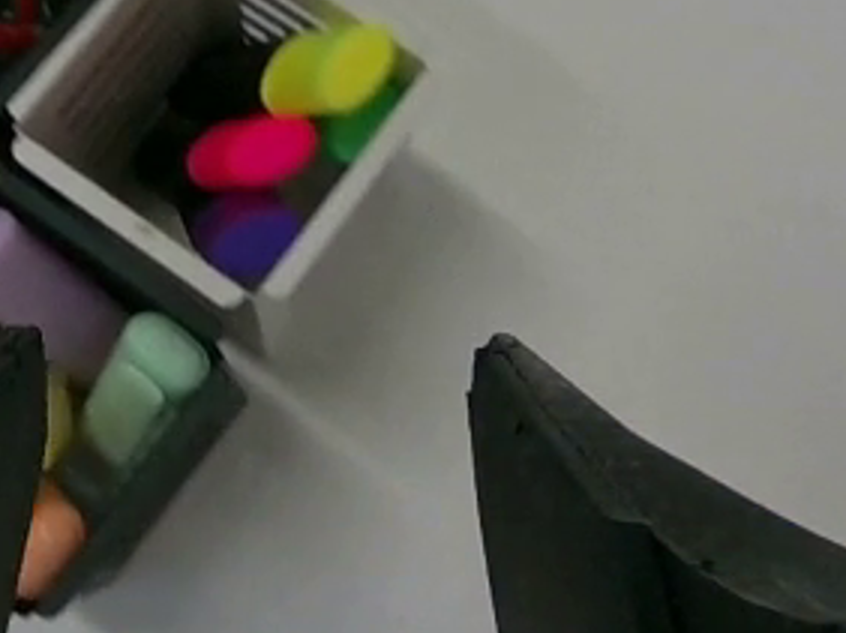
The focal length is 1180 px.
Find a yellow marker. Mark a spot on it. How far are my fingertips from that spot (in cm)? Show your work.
Where the fingertips would meet: pixel (252, 359), depth: about 14.9 cm
Yellow marker: pixel (322, 73), depth: about 28.9 cm
Ahead = object depth - fingertip depth = 28.9 - 14.9 = 14.0 cm
Right of the fingertips: about 1.2 cm
Down from the fingertips: about -5.2 cm
Total distance = sqrt(ahead^2 + right^2 + down^2) = sqrt(14.0^2 + 1.2^2 + (-5.2)^2) = 15.0 cm
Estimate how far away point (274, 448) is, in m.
0.38
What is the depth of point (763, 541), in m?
0.08
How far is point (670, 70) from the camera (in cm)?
40.6
